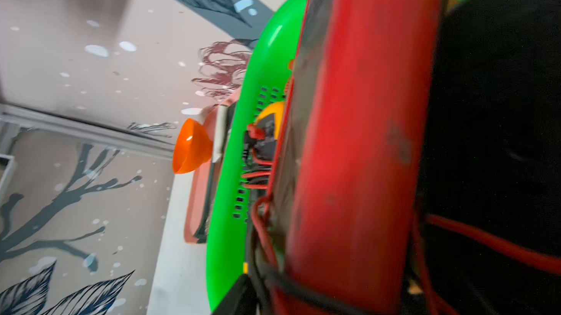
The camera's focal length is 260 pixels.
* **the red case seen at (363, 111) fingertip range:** 6 centimeters
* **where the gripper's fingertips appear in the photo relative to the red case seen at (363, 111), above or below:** below
